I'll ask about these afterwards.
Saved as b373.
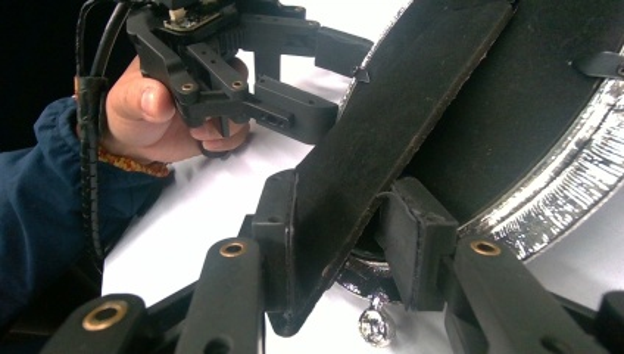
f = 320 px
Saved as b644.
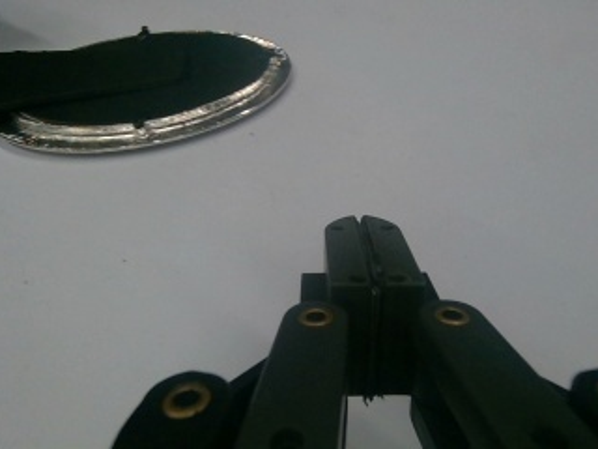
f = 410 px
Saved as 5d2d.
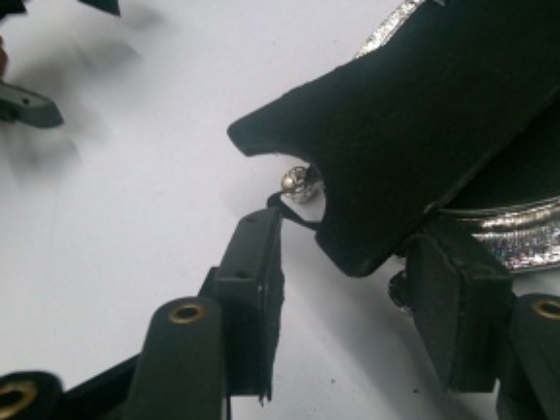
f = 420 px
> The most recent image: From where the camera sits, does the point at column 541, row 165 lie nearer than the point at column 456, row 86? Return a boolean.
True
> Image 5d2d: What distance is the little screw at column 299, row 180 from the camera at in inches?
From the lens, the little screw at column 299, row 180 is about 5.5 inches away.
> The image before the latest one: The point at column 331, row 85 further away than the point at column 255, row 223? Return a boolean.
True
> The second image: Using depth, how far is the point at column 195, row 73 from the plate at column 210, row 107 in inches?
The 3D distance between the point at column 195, row 73 and the plate at column 210, row 107 comes to 1.4 inches.
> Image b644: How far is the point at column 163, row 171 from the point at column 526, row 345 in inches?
The distance separating the point at column 163, row 171 and the point at column 526, row 345 is roughly 6.9 inches.
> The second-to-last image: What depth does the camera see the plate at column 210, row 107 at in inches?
The scene depth at the plate at column 210, row 107 is 8.9 inches.
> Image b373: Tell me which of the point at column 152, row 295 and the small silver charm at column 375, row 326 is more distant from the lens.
Comparing how far the point at column 152, row 295 and the small silver charm at column 375, row 326 are from the camera, the farther is the point at column 152, row 295.
